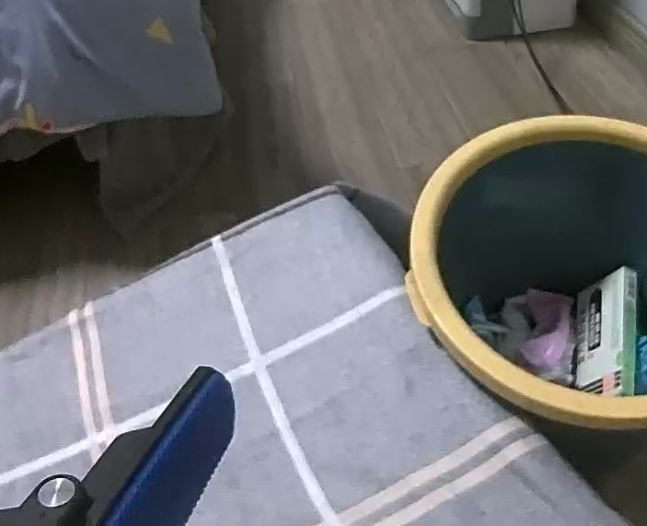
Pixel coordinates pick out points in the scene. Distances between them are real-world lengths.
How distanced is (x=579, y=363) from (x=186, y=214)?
1.879 feet

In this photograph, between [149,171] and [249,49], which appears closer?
[149,171]

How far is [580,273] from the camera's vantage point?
1.686ft

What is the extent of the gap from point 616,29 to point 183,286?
0.927 metres

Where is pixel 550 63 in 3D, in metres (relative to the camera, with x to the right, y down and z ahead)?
(0.400, -0.361, 0.915)

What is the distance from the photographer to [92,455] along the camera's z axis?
349 millimetres

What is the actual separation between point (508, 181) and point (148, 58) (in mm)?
449

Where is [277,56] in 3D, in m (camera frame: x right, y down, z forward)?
(-0.102, -0.394, 1.054)

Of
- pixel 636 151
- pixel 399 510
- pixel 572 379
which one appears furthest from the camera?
pixel 572 379

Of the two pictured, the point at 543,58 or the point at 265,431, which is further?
the point at 543,58

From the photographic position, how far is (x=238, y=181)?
84.0cm

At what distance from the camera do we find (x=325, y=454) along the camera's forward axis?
1.057 feet

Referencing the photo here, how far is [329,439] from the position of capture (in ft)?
1.072

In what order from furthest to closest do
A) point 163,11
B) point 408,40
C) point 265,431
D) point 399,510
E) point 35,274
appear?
point 408,40
point 35,274
point 163,11
point 265,431
point 399,510

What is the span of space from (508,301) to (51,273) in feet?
2.122

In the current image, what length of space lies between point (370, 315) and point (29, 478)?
27.4 cm

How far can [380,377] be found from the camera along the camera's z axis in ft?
1.131

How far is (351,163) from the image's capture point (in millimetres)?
823

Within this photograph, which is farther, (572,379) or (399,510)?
(572,379)

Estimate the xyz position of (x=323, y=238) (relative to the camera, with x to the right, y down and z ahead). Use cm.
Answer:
(0.0, -1.8, 42.2)

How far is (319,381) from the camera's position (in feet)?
1.154

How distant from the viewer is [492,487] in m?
0.285

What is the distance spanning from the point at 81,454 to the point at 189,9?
1.600 feet
